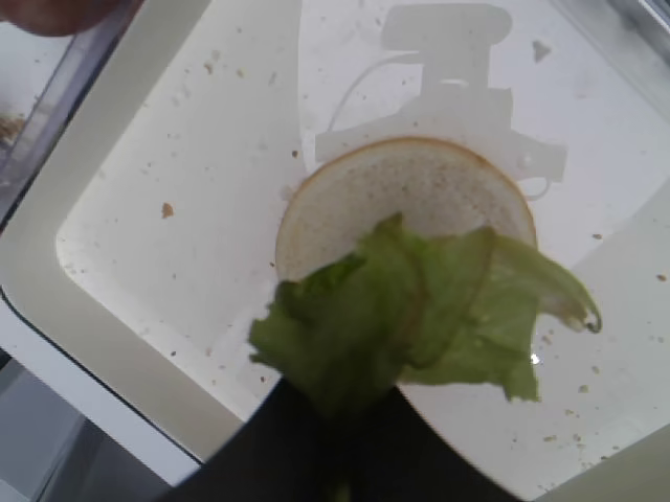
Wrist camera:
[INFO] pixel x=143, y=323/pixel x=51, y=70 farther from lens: pixel x=143, y=323
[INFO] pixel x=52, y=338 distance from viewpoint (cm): 21.7
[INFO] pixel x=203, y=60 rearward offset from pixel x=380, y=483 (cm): 12.2
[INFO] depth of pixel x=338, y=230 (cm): 18.5
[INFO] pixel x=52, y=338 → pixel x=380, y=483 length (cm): 19.8
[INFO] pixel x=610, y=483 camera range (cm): 20.7
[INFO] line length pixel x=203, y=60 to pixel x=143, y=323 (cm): 12.2
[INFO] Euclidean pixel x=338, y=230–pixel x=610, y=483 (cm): 15.1
